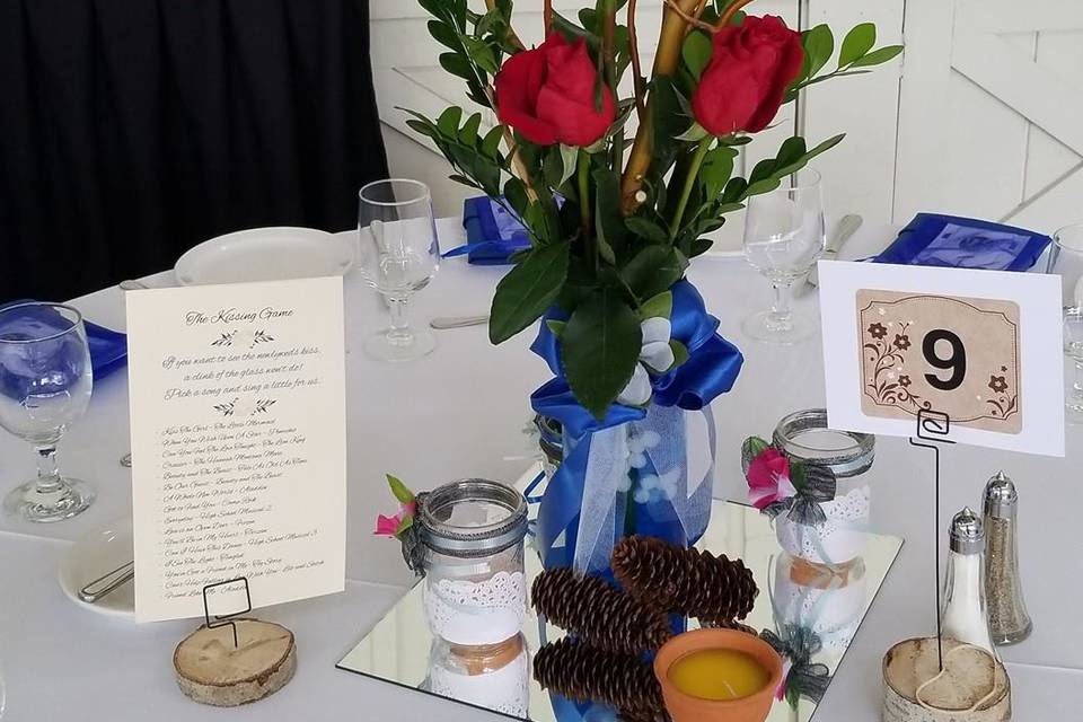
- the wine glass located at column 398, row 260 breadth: 7 centimetres
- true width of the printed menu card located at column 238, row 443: 14 centimetres
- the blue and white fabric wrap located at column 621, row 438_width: 14 centimetres
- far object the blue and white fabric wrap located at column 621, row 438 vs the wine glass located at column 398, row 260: The wine glass
